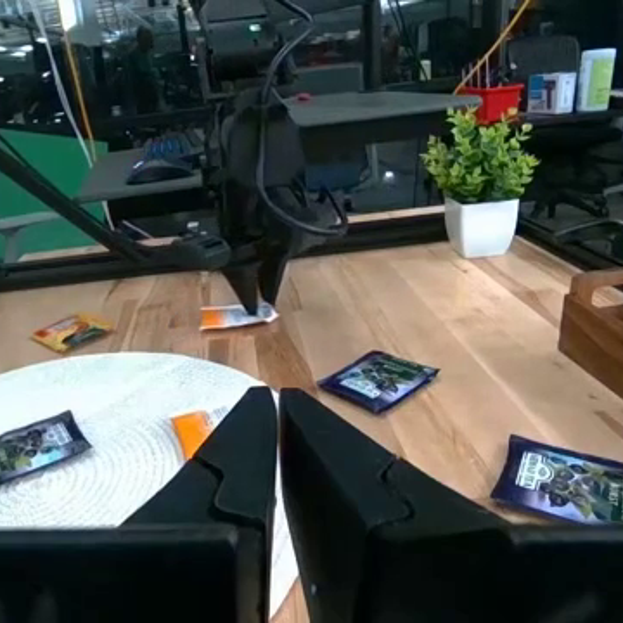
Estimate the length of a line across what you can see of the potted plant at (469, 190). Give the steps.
Physical span ≈ 14.5 cm
Edges: (452, 243), (491, 125)
Apparent span = √((491 − 452)² + (243 − 125)²) = 124 px
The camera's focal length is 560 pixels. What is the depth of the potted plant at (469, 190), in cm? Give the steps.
Depth = focal length × physical span ÷ apparent span = 560 × 14.5 ÷ 124 = 65.5 cm
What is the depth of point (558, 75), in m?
2.259
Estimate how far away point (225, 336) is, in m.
0.550
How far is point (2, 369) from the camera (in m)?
0.539
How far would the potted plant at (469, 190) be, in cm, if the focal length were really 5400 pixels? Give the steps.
Depth = focal length × physical span ÷ apparent span = 5400 × 14.5 ÷ 124 = 631.5 cm
